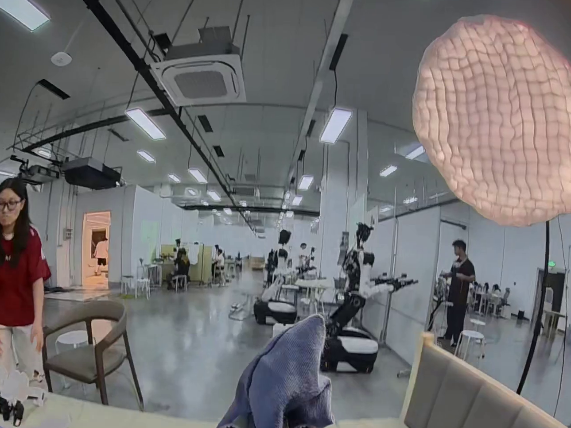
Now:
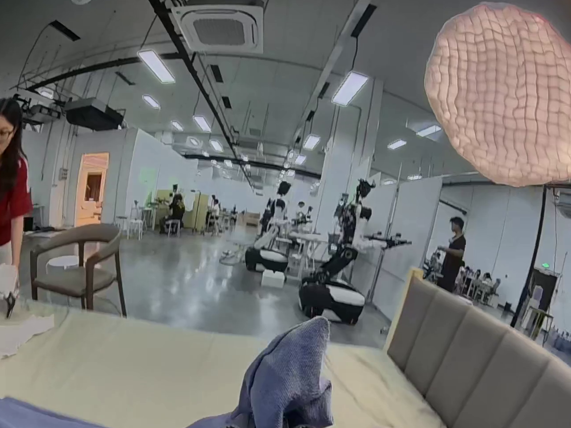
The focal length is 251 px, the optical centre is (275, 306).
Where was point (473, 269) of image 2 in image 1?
[481, 283]
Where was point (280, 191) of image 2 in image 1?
[281, 241]
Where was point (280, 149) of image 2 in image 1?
[276, 191]
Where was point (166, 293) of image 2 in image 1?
[179, 356]
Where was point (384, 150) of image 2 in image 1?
[377, 178]
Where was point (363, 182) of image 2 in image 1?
[361, 225]
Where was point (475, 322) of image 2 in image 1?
[490, 397]
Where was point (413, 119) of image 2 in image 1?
[401, 143]
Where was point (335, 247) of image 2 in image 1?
[342, 296]
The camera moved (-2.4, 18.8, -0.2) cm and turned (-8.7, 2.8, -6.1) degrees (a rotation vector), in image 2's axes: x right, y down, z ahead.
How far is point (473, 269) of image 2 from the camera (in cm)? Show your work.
In image 1: (481, 283)
Lens distortion: too large to triangulate
Depth ≈ 655.2 cm
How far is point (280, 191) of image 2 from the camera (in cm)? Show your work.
In image 1: (281, 241)
Lens distortion: too large to triangulate
Depth ≈ 377.1 cm
